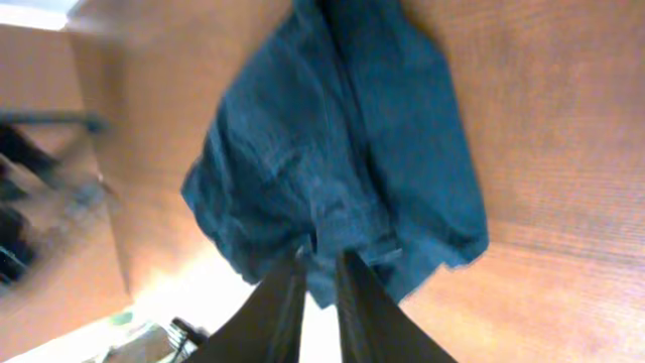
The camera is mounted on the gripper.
Operator: fingertips—the dark blue garment @ (330, 172) distance? Report lengths in inches. Tell me briefly.
Robot: 6.8 inches away.
